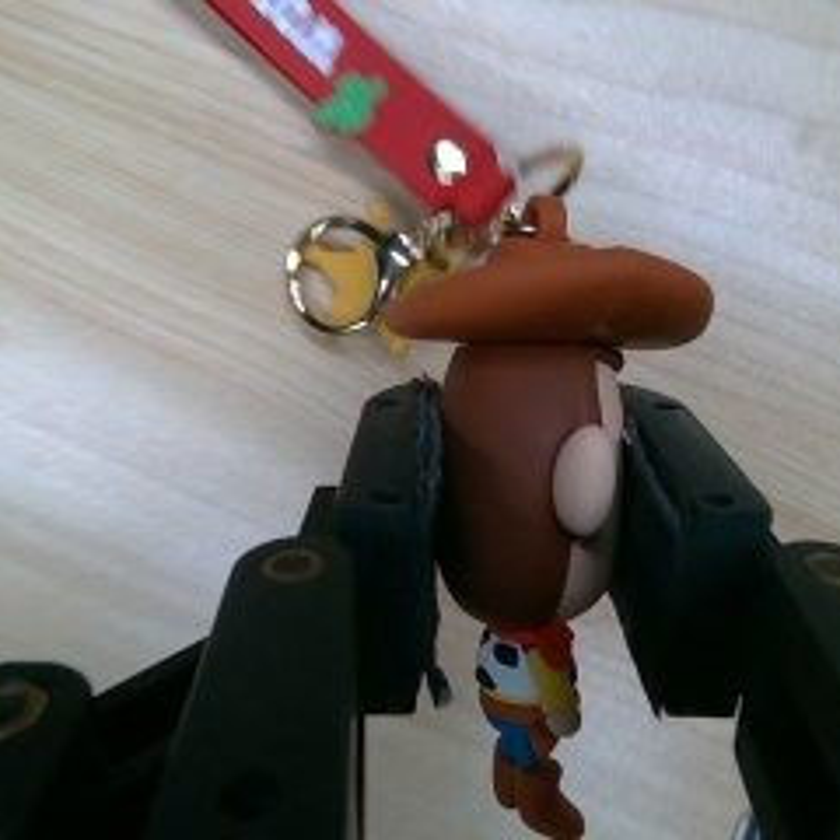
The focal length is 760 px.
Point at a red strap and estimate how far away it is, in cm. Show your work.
Location: (306, 36)
Endpoints: (334, 127), (393, 62)
Span in pixels = √((393 − 334)² + (127 − 62)²) = 88 px
Actual span ≈ 1.7 cm
Depth = focal length × actual span / span in pixels = 760 × 1.7 / 88 = 14.7 cm
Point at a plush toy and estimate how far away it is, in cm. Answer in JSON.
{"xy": [526, 533], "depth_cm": 8.6}
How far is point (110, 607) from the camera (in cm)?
16.1
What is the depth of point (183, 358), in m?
0.158
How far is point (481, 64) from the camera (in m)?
0.156
